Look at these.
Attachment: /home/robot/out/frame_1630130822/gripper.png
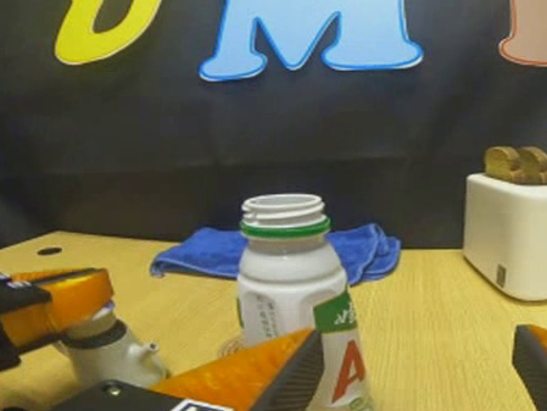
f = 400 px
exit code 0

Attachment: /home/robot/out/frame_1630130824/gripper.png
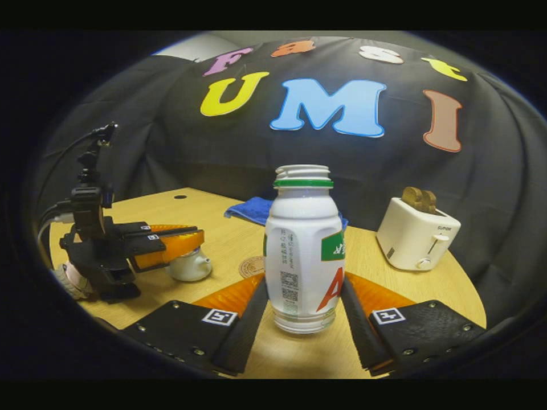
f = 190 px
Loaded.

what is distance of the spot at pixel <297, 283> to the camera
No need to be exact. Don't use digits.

eleven centimetres

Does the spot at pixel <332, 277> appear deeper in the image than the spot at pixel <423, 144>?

nope

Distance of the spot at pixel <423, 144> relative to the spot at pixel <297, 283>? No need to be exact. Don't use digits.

fifty-nine centimetres

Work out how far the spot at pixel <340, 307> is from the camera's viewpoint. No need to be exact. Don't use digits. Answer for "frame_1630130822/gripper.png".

twenty centimetres

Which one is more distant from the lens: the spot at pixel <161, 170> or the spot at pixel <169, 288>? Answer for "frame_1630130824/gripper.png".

the spot at pixel <161, 170>

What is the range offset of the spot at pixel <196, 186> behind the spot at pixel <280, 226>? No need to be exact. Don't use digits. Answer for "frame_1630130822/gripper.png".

fifty-seven centimetres

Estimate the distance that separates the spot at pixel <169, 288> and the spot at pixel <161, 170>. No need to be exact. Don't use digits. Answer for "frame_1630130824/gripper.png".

eighty-two centimetres

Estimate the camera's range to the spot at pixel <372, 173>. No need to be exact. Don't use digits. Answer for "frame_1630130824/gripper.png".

fifty centimetres

